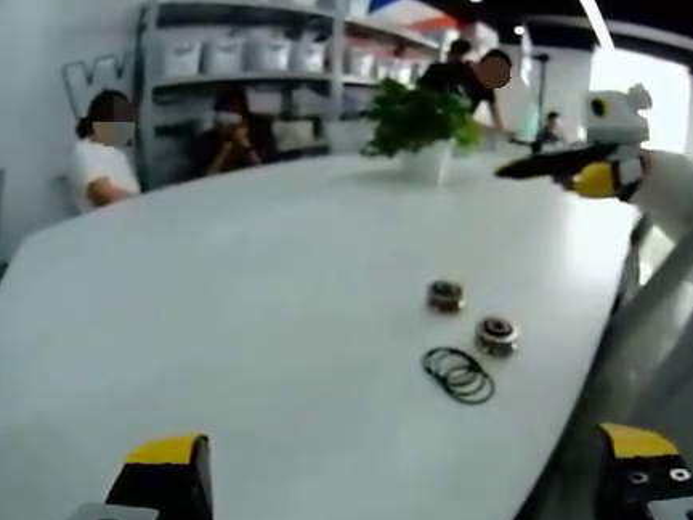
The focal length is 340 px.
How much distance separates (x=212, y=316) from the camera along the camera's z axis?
0.35 meters

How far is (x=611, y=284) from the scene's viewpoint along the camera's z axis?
1.262 feet

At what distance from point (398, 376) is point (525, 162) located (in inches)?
9.63

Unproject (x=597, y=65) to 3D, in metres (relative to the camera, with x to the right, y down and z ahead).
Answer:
(3.445, -2.925, 3.315)

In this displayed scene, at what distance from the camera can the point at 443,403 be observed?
0.768ft

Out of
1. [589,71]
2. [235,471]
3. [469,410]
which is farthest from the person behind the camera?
[589,71]

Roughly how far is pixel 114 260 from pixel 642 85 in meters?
0.79

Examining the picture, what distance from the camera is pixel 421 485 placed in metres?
0.17

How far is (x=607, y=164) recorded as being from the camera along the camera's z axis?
248mm

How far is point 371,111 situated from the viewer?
0.92 metres

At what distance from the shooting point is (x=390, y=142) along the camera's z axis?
3.007ft

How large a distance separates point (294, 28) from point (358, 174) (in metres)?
2.18

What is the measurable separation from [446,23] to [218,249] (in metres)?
4.40

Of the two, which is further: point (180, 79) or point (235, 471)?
point (180, 79)

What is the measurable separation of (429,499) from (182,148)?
2.62 meters

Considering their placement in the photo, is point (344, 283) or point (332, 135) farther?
point (332, 135)

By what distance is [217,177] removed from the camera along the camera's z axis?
3.634 feet

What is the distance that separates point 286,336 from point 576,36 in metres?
5.68

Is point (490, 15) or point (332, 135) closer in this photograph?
point (332, 135)

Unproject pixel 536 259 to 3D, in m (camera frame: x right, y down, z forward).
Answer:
(0.291, -0.004, 0.468)

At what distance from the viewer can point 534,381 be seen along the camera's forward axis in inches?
9.60

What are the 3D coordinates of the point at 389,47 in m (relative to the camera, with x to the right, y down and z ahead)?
(0.360, -2.200, 3.017)

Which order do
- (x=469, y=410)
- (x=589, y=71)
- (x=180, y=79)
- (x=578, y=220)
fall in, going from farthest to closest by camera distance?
(x=589, y=71), (x=180, y=79), (x=578, y=220), (x=469, y=410)
